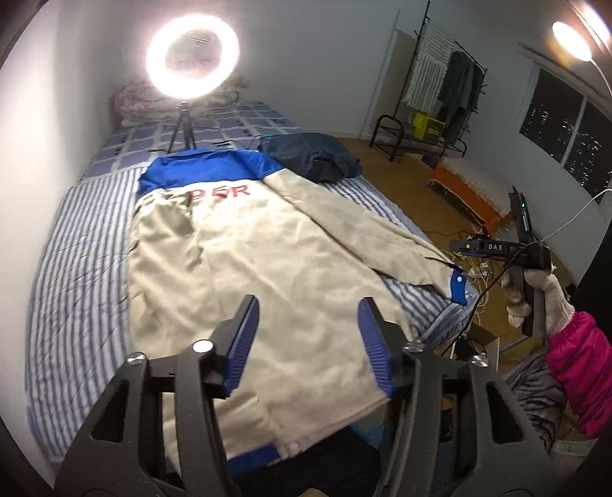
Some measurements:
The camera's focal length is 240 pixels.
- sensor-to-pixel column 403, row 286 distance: 0.45 m
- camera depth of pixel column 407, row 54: 1.73 m
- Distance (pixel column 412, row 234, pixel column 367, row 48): 2.06 m
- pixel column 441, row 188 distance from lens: 1.86 m
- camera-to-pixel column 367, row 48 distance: 1.56 m
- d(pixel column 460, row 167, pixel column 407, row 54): 1.39 m
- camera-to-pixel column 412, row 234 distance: 0.54 m
